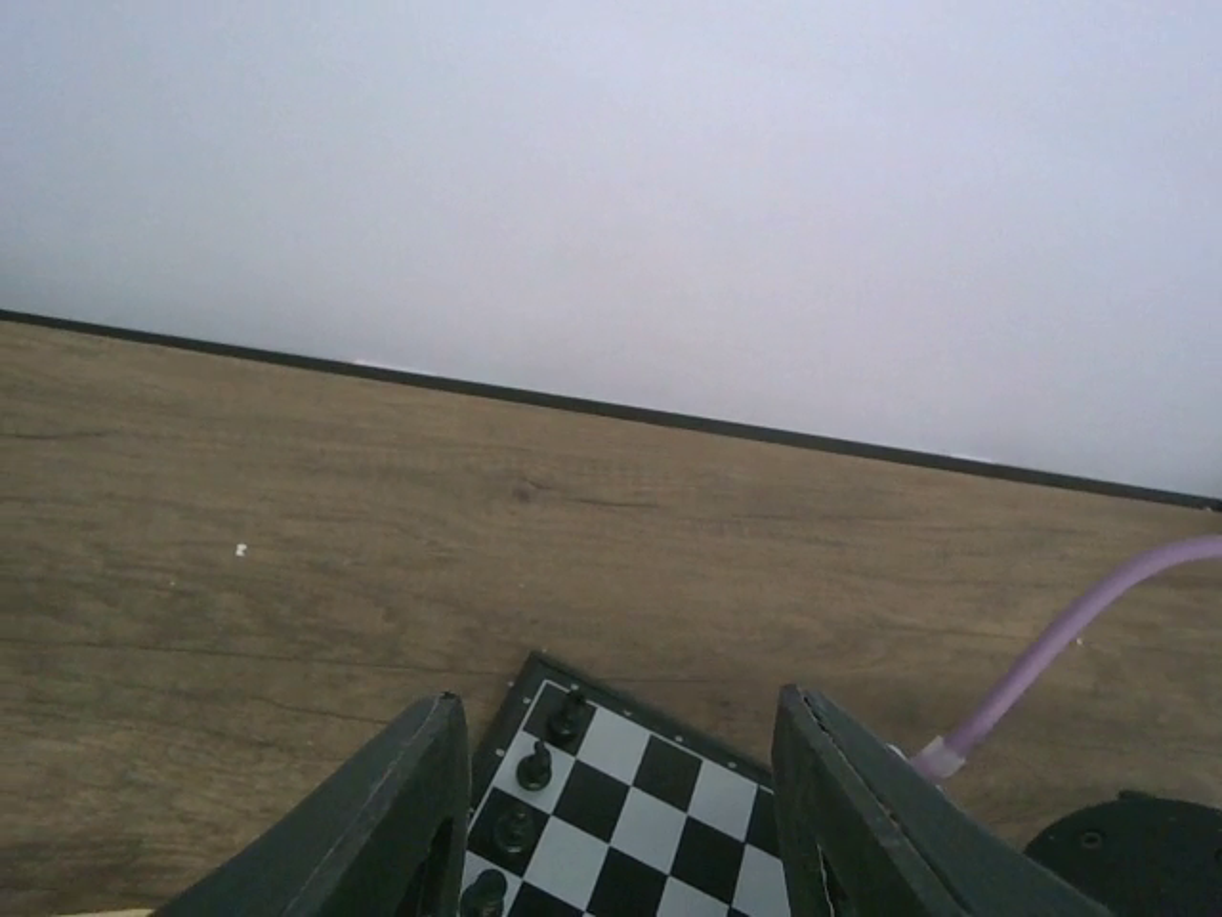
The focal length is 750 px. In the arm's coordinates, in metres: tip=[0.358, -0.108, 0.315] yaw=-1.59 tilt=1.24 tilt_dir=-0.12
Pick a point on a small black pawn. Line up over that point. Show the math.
Small black pawn: at (485, 883)
Where the gripper would land: below the image
Error right in the image ≈ 0.013 m
Error up in the image ≈ 0.062 m
Image right, in the arm's axes = (cos(yaw), sin(yaw)) = (cos(-1.59), sin(-1.59)) = (-0.019, -1.000)
Image up, in the arm's axes = (-sin(yaw), cos(yaw)) = (1.000, -0.019)
Move = error right × image right + error up × image up = 0.013 × (-0.019, -1.000) + 0.062 × (1.000, -0.019) = (0.062, -0.014) m
Goal = tip + move = (0.358, -0.108) + (0.062, -0.014) = (0.420, -0.122) m
Distance to move = √(0.062² + (-0.014)²) = 0.064 m
Lined up before moving (within 0.02 m)? 0.064 ≥ 0.02, so no
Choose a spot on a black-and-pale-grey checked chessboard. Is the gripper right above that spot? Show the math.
Black-and-pale-grey checked chessboard: at (655, 822)
Where the gripper would land: below the image
Error right in the image ≈ 0.095 m
Error up in the image ≈ 0.098 m
Image right, in the arm's axes = (cos(yaw), sin(yaw)) = (cos(-1.59), sin(-1.59)) = (-0.019, -1.000)
Image up, in the arm's axes = (-sin(yaw), cos(yaw)) = (1.000, -0.019)
Move = error right × image right + error up × image up = 0.095 × (-0.019, -1.000) + 0.098 × (1.000, -0.019) = (0.096, -0.097) m
Goal = tip + move = (0.358, -0.108) + (0.096, -0.097) = (0.454, -0.205) m
Distance to move = √(0.096² + (-0.097)²) = 0.136 m
Lined up (within 0.02 m)? 0.136 ≥ 0.02, so no
